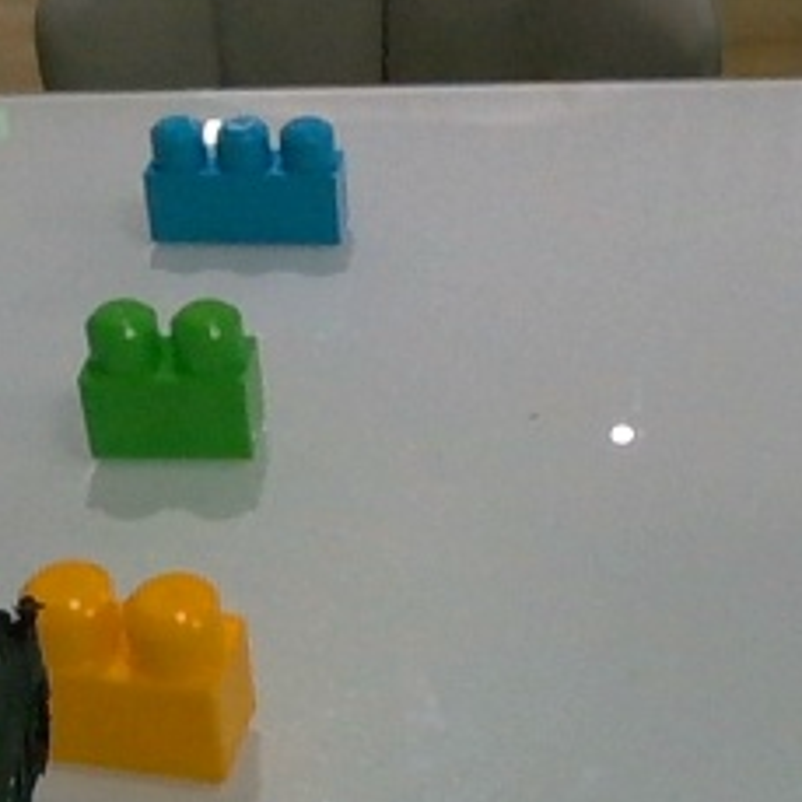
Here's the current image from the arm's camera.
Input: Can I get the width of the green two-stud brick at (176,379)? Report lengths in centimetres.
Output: 6.7 centimetres.
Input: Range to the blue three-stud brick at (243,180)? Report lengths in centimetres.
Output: 68.4 centimetres.
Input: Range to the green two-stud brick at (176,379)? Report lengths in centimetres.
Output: 52.5 centimetres.
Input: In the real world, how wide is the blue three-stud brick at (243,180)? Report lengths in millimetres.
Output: 63 millimetres.
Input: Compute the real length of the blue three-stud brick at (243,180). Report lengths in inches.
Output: 3.8 inches.
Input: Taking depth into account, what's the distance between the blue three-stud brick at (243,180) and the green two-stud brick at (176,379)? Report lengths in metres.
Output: 0.181 metres.
